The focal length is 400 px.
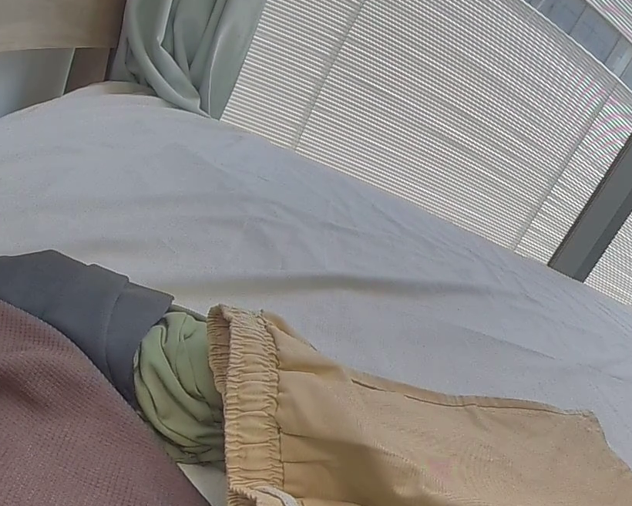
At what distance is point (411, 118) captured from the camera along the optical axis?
120.3cm

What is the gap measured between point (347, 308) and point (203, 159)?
1.440 feet

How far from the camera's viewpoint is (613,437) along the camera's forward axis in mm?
387

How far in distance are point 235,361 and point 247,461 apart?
0.181 feet

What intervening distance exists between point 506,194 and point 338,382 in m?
1.274

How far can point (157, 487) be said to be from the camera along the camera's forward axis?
7.54 inches

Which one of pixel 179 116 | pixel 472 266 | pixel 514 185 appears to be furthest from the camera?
pixel 514 185

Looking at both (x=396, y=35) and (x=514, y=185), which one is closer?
(x=396, y=35)

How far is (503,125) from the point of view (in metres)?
1.199

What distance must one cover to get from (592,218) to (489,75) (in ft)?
2.179

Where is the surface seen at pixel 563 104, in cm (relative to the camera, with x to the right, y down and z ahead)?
(77.7, -54.4, 116.0)

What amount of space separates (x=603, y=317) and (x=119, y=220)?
1153mm

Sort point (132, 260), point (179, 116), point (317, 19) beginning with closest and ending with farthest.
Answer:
point (132, 260)
point (179, 116)
point (317, 19)

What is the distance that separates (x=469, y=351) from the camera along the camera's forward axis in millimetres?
476

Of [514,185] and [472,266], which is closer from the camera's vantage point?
[472,266]

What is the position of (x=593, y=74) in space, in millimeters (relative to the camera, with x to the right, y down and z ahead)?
(864, -664, 1111)

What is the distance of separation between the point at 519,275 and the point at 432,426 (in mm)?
736

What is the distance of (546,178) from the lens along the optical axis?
1.269 m

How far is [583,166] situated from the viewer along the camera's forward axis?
124.6 centimetres

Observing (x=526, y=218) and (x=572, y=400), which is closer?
(x=572, y=400)

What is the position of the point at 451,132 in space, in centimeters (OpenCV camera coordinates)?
(39.8, -39.2, 121.6)

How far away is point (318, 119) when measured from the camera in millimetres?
1206

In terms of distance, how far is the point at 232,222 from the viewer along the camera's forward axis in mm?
566
